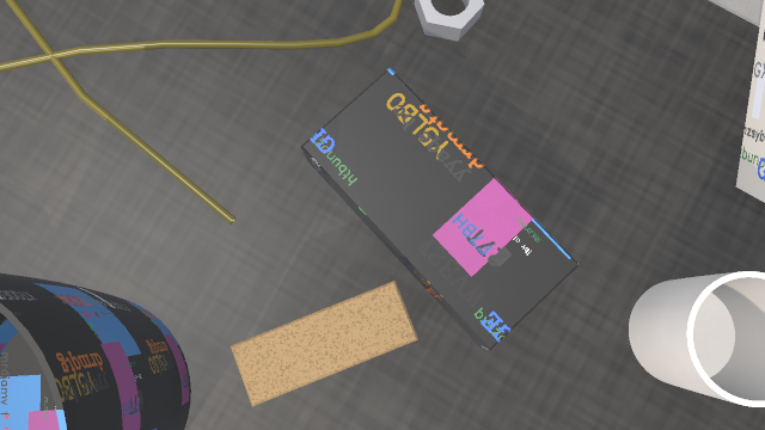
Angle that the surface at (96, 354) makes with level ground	89°
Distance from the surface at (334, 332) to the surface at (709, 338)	15.4 cm
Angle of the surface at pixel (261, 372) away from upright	90°
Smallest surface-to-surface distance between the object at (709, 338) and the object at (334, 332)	8.8 cm
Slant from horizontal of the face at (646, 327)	89°
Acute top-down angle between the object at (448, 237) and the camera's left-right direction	47°
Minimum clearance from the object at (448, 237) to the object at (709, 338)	3.3 cm
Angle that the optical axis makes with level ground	82°
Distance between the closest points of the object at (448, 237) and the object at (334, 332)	0.8 cm
